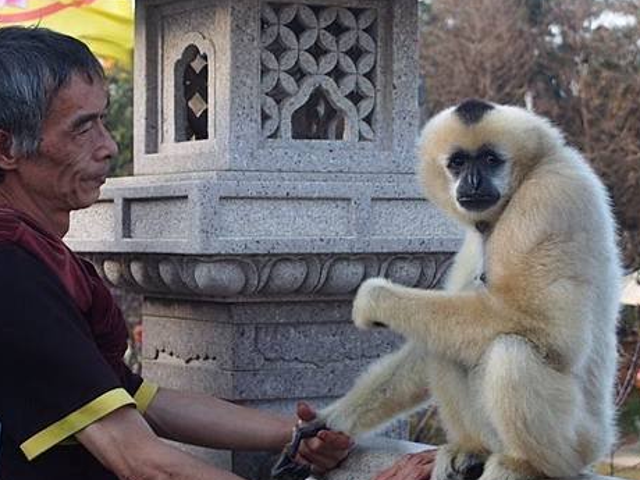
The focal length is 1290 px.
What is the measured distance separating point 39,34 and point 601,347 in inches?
57.0

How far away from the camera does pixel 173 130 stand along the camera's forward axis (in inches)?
160

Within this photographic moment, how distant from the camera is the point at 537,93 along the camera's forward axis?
2796 cm

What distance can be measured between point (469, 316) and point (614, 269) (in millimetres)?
361

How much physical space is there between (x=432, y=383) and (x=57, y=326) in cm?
103

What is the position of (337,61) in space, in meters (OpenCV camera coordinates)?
(0.05, -0.53, 3.88)

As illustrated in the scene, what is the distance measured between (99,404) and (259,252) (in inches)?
42.7

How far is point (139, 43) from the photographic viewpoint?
4.18 meters

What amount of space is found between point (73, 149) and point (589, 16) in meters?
27.0

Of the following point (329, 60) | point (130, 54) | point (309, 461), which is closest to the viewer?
point (309, 461)

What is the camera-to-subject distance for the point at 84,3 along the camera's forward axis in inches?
317

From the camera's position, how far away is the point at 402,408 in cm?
327

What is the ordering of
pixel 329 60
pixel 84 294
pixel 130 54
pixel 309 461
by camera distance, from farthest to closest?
1. pixel 130 54
2. pixel 329 60
3. pixel 309 461
4. pixel 84 294

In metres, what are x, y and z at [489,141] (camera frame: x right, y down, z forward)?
(0.41, -0.24, 3.15)

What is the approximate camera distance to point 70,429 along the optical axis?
2.40 m

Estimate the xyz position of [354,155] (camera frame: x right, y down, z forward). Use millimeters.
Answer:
(101, -252, 3851)

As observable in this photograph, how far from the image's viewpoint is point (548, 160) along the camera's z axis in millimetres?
3059

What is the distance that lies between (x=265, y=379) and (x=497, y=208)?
0.94 meters

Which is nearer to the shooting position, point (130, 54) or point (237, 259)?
point (237, 259)

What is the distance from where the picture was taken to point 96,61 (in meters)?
2.75

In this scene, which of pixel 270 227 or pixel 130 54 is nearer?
pixel 270 227

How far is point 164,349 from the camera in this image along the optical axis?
3983mm

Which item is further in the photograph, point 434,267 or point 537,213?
point 434,267
